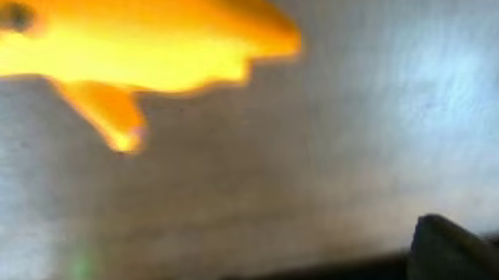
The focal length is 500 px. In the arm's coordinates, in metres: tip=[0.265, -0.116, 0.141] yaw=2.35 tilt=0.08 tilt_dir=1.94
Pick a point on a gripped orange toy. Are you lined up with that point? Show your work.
Gripped orange toy: pixel (104, 0)
Going straight down, the gripper lands at: (184, 50)
Error right in the image ≈ -0.026 m
Error up in the image ≈ 0.018 m
Image right, in the arm's axes = (cos(yaw), sin(yaw)) = (cos(2.35), sin(2.35)) = (-0.703, 0.711)
Image up, in the arm's axes = (-sin(yaw), cos(yaw)) = (-0.711, -0.703)
Move = error right × image right + error up × image up = -0.026 × (-0.703, 0.711) + 0.018 × (-0.711, -0.703) = (0.005, -0.031) m
New position = tip + move = (0.265, -0.116) + (0.005, -0.031) = (0.270, -0.147) m
Length of the move = √(0.005² + (-0.031)²) = 0.031 m
Lined up (within 0.02 m)? 0.031 ≥ 0.02, so no
